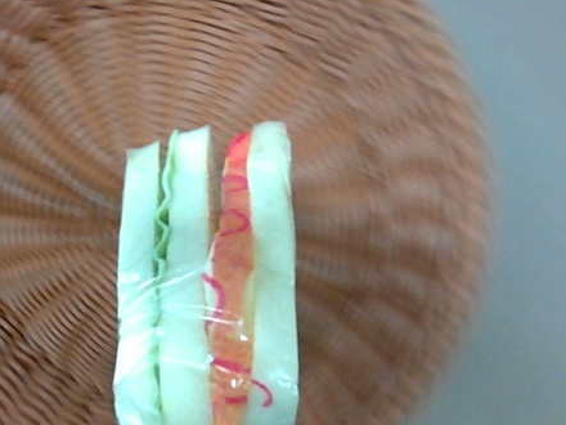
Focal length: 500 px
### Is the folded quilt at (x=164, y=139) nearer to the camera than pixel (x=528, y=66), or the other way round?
Not in the image.

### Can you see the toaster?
Nope.

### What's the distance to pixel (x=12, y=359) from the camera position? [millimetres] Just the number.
258

